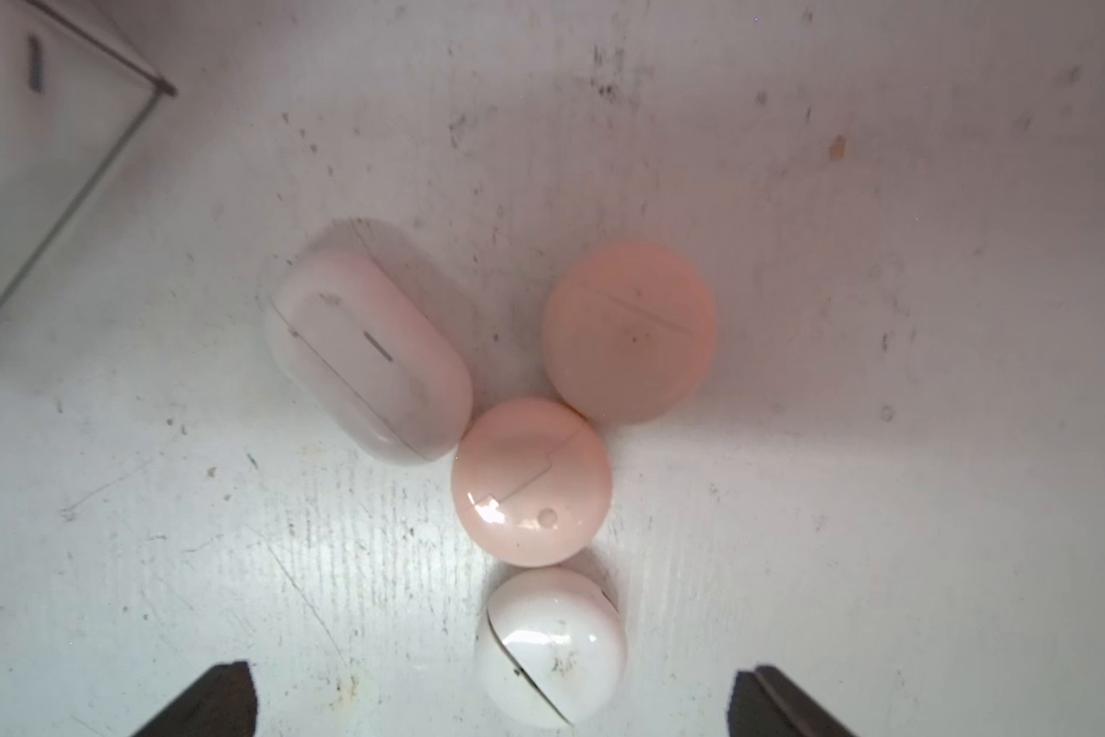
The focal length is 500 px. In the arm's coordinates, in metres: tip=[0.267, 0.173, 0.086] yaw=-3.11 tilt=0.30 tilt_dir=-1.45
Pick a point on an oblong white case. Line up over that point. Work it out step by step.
Oblong white case: at (369, 355)
Going straight down, the gripper lands at: (511, 558)
Gap right in the picture ≈ -0.039 m
Gap up in the picture ≈ 0.057 m
Picture right, in the arm's axes = (cos(yaw), sin(yaw)) = (cos(-3.11), sin(-3.11)) = (-1.000, -0.032)
Picture up, in the arm's axes = (-sin(yaw), cos(yaw)) = (0.032, -1.000)
Move = gap right · picture right + gap up · picture up = -0.039 · (-1.000, -0.032) + 0.057 · (0.032, -1.000) = (0.041, -0.056) m
New position = tip + move = (0.267, 0.173) + (0.041, -0.056) = (0.308, 0.117) m
Distance to move = √(0.041² + (-0.056)²) = 0.069 m
Lined up before moving (within 0.02 m)? 0.069 ≥ 0.02, so no
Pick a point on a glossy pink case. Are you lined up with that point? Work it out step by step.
Glossy pink case: at (531, 482)
Going straight down, the gripper lands at: (511, 558)
Gap right in the picture ≈ 0.006 m
Gap up in the picture ≈ 0.023 m
Picture right, in the arm's axes = (cos(yaw), sin(yaw)) = (cos(-3.11), sin(-3.11)) = (-1.000, -0.032)
Picture up, in the arm's axes = (-sin(yaw), cos(yaw)) = (0.032, -1.000)
Move = gap right · picture right + gap up · picture up = 0.006 · (-1.000, -0.032) + 0.023 · (0.032, -1.000) = (-0.005, -0.023) m
New position = tip + move = (0.267, 0.173) + (-0.005, -0.023) = (0.262, 0.150) m
Distance to move = √((-0.005)² + (-0.023)²) = 0.024 m
Lined up (within 0.02 m)? 0.024 ≥ 0.02, so no
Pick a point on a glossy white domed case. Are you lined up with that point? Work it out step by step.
Glossy white domed case: at (554, 647)
Going straight down, the gripper lands at: (511, 558)
Gap right in the picture ≈ 0.014 m
Gap up in the picture ≈ -0.027 m
Picture right, in the arm's axes = (cos(yaw), sin(yaw)) = (cos(-3.11), sin(-3.11)) = (-1.000, -0.032)
Picture up, in the arm's axes = (-sin(yaw), cos(yaw)) = (0.032, -1.000)
Move = gap right · picture right + gap up · picture up = 0.014 · (-1.000, -0.032) + (-0.027) · (0.032, -1.000) = (-0.015, 0.027) m
New position = tip + move = (0.267, 0.173) + (-0.015, 0.027) = (0.252, 0.200) m
Distance to move = √((-0.015)² + 0.027²) = 0.031 m
Lined up (within 0.02 m)? 0.031 ≥ 0.02, so no
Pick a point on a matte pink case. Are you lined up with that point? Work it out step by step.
Matte pink case: at (631, 332)
Going straight down, the gripper lands at: (511, 558)
Gap right in the picture ≈ 0.032 m
Gap up in the picture ≈ 0.063 m
Picture right, in the arm's axes = (cos(yaw), sin(yaw)) = (cos(-3.11), sin(-3.11)) = (-1.000, -0.032)
Picture up, in the arm's axes = (-sin(yaw), cos(yaw)) = (0.032, -1.000)
Move = gap right · picture right + gap up · picture up = 0.032 · (-1.000, -0.032) + 0.063 · (0.032, -1.000) = (-0.030, -0.064) m
New position = tip + move = (0.267, 0.173) + (-0.030, -0.064) = (0.237, 0.109) m
Distance to move = √((-0.030)² + (-0.064)²) = 0.071 m
Lined up (within 0.02 m)? 0.071 ≥ 0.02, so no
